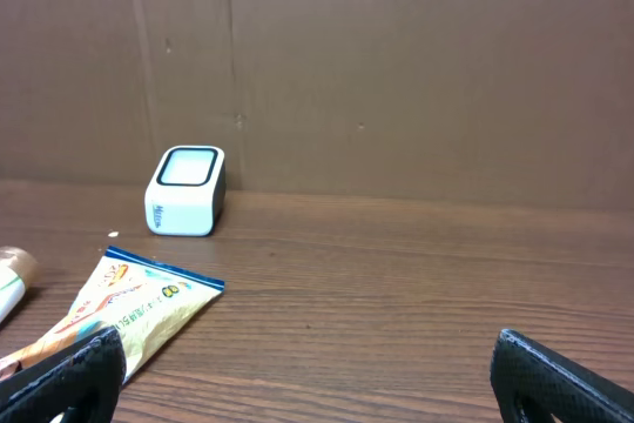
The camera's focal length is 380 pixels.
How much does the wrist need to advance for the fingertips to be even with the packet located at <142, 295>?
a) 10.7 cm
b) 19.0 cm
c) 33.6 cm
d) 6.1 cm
b
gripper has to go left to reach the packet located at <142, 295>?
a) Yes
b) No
a
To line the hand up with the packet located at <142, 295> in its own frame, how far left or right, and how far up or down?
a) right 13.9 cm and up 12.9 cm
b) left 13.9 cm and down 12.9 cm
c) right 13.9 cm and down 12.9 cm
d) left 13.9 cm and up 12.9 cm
b
